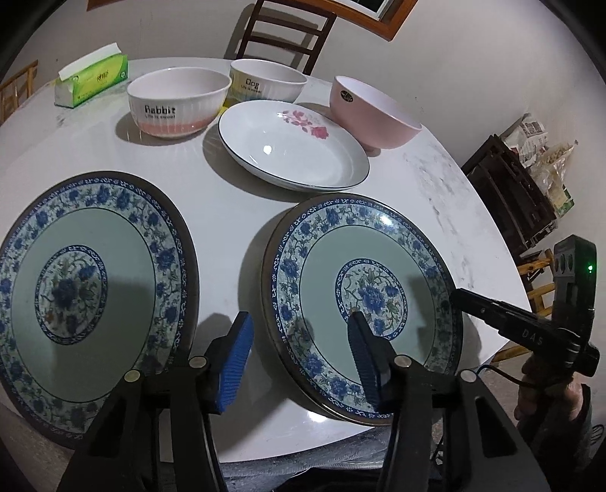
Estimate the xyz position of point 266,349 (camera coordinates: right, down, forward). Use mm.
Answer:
(-22, 58, 138)

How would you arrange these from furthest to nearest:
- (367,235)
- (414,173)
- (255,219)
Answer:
(414,173) → (367,235) → (255,219)

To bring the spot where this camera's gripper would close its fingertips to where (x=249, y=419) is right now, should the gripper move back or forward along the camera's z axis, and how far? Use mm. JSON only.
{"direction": "back", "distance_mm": 19}

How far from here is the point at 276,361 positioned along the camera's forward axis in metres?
0.136

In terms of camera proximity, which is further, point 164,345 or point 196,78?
point 196,78

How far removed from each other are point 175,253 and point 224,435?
0.375ft

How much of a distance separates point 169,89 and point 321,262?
0.887ft

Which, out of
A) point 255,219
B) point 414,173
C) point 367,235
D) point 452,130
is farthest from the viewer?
point 452,130

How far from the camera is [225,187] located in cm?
19.2

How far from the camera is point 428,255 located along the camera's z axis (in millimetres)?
219

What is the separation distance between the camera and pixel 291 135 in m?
0.263

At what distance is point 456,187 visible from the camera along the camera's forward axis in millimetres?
435

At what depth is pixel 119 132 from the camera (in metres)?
0.180

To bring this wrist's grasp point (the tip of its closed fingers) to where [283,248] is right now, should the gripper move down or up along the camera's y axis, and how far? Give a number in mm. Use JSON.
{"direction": "up", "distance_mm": 41}

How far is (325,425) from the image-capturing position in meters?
0.123

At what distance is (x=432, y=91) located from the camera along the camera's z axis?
104.9cm

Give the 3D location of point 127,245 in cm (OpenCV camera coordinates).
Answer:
(-12.0, -0.8, 12.8)

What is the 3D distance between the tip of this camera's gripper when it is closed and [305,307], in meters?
0.023

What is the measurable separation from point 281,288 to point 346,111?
0.247 m

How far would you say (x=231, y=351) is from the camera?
82mm

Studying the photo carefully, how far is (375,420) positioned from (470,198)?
1.823 ft

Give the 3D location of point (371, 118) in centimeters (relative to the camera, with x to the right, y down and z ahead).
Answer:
(8.7, -17.3, 24.5)

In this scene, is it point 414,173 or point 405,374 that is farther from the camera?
point 414,173

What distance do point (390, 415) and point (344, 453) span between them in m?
0.053

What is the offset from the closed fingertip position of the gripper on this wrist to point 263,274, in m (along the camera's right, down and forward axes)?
(-0.023, -0.025, 0.009)

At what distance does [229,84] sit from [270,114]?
0.083 metres

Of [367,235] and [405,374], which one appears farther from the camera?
[367,235]
